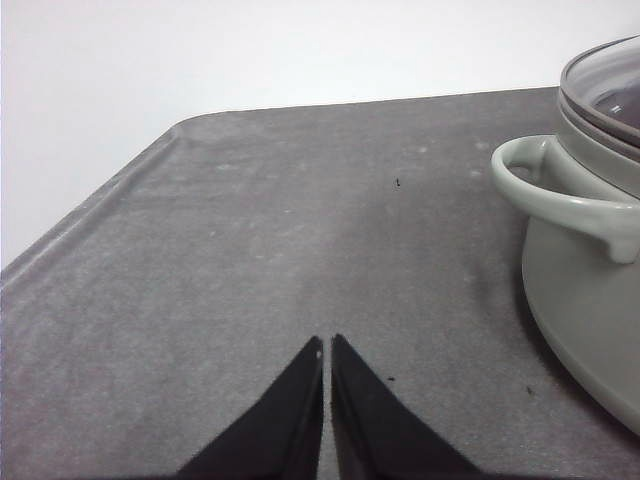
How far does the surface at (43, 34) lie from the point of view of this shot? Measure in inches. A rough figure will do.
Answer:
28 in
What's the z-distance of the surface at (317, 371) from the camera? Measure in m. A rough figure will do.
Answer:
0.11 m
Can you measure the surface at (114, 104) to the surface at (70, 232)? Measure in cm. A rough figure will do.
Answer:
39 cm
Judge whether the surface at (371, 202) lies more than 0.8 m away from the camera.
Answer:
no
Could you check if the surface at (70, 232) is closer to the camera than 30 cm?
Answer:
no
